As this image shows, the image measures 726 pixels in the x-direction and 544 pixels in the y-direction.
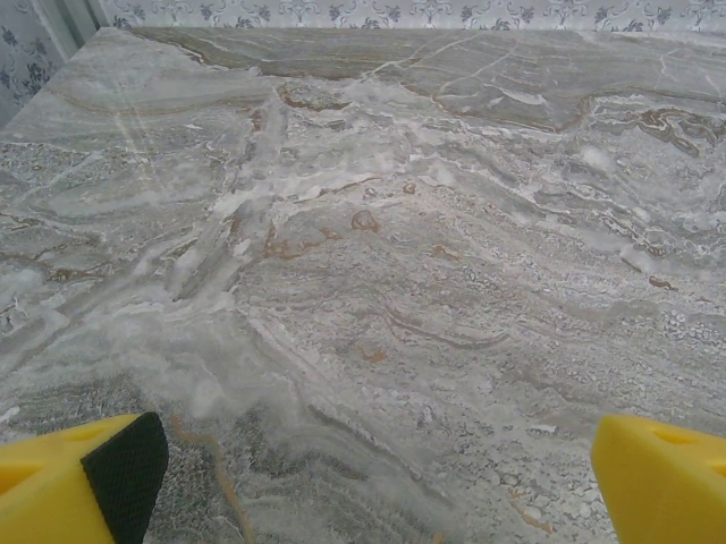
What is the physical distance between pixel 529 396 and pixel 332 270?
9.8cm

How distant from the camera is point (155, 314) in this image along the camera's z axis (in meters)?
0.192

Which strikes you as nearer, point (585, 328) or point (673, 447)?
point (673, 447)

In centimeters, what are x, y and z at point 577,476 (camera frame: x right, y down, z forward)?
(7.0, 6.9, 14.8)

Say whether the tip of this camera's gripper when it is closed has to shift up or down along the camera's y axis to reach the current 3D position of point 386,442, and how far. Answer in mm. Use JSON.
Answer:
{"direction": "down", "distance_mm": 25}

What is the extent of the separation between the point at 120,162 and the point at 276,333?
15.7 cm

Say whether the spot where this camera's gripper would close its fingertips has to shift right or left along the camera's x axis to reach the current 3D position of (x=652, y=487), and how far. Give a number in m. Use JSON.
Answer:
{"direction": "right", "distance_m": 0.046}

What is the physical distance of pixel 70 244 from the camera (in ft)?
0.715

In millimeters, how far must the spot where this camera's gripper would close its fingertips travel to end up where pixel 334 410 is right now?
74

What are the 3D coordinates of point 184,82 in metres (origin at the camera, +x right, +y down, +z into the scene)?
(-0.131, -0.136, 0.314)

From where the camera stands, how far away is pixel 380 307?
0.630 feet

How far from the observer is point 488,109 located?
0.939 ft

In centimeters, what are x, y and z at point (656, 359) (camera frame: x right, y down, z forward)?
(11.4, 3.4, 17.4)

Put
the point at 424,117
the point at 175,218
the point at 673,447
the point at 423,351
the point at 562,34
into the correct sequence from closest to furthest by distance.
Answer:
the point at 673,447 < the point at 423,351 < the point at 175,218 < the point at 424,117 < the point at 562,34

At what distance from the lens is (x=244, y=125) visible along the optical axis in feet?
0.917

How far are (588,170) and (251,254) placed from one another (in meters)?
0.188

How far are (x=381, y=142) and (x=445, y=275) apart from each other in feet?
0.346

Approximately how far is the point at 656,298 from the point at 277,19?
14.46 inches

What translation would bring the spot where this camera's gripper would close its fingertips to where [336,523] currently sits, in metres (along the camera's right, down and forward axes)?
(-0.012, 0.045, 0.048)

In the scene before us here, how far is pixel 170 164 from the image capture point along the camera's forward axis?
256 millimetres

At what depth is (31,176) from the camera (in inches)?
9.91

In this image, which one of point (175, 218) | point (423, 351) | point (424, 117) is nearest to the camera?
point (423, 351)

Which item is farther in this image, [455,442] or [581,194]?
[581,194]

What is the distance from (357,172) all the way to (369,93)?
0.084 metres

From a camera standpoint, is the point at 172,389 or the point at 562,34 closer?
the point at 172,389

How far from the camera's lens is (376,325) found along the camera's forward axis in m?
0.187

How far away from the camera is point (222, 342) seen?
18.3 cm
